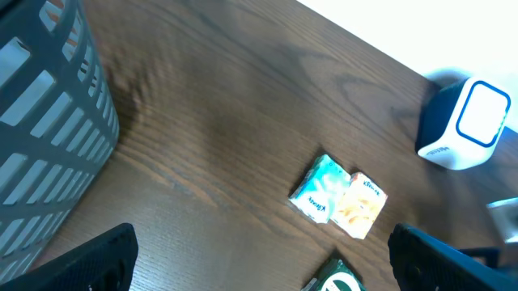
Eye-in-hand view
At full length, the packet at (320, 190) measures close to 8 centimeters.
Between the packet at (320, 190) and the grey slatted basket at (58, 114), the one lying at greater depth is the packet.
The packet at (320, 190) is approximately 5 centimeters in width.
